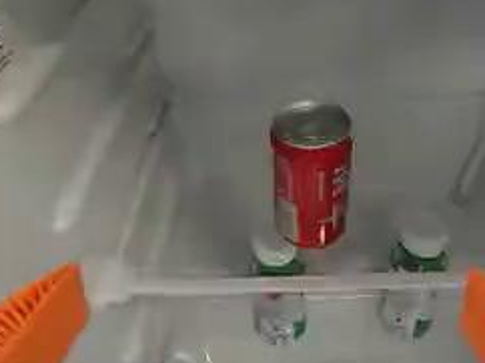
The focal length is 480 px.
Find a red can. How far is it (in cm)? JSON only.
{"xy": [311, 143], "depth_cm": 32.3}
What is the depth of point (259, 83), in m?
0.530
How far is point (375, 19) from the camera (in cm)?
48.5
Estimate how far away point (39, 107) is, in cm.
27.4
